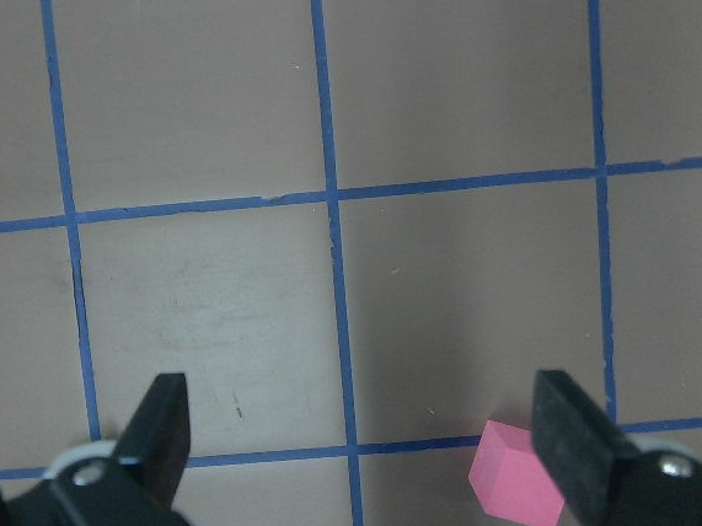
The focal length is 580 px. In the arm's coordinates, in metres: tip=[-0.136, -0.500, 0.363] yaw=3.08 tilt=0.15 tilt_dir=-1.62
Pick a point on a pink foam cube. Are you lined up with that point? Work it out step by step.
Pink foam cube: at (514, 488)
Going straight down, the gripper lands at: (341, 264)
Gap right in the picture ~ 0.141 m
Gap up in the picture ~ -0.183 m
Picture right, in the arm's axes = (cos(yaw), sin(yaw)) = (cos(3.08), sin(3.08)) = (-0.998, 0.062)
Picture up, in the arm's axes = (-sin(yaw), cos(yaw)) = (-0.062, -0.998)
Move = gap right * picture right + gap up * picture up = 0.141 * (-0.998, 0.062) + (-0.183) * (-0.062, -0.998) = (-0.129, 0.191) m
Goal = tip + move = (-0.136, -0.500) + (-0.129, 0.191) = (-0.265, -0.309) m
Distance to move = sqrt((-0.129)**2 + 0.191**2) = 0.230 m
Lined up (within 0.02 m)? 0.230 >= 0.02, so no
